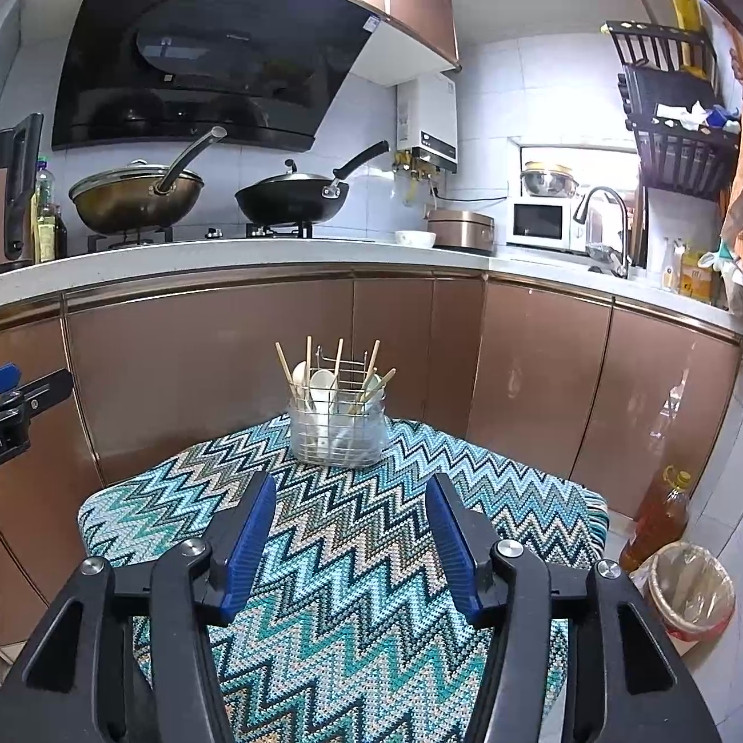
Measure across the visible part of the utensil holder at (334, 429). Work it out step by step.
Physical size ≈ 14.3 cm
Edge pixels: (289, 418), (383, 408)
Size in pixels = √((383 − 289)² + (418 − 408)²) = 95 px
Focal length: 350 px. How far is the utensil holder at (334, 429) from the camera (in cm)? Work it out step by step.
Depth = focal length × physical size / size in pixels = 350 × 14.3 / 95 = 52.7 cm
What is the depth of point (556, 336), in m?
0.97
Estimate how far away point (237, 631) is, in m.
0.26
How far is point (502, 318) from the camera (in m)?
1.10
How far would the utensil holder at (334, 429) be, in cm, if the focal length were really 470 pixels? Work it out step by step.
Depth = focal length × physical size / size in pixels = 470 × 14.3 / 95 = 70.7 cm
